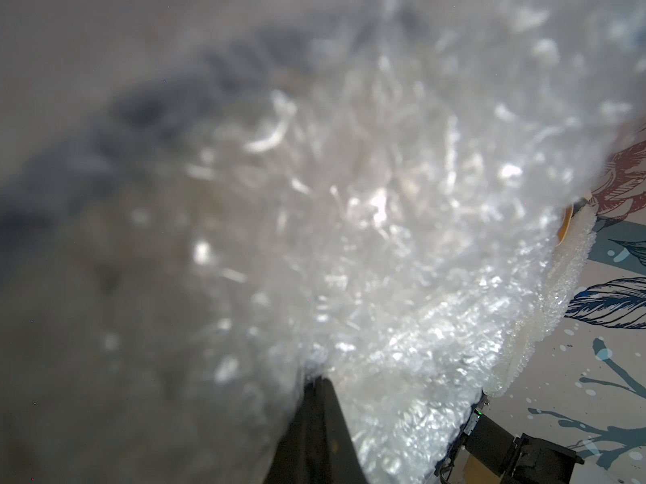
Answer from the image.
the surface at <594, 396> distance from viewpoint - 612 millimeters
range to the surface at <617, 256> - 570 millimeters
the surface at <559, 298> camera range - 390 millimeters
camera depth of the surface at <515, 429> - 737 millimeters
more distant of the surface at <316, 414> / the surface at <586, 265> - the surface at <586, 265>
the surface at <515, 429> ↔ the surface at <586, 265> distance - 438 millimeters
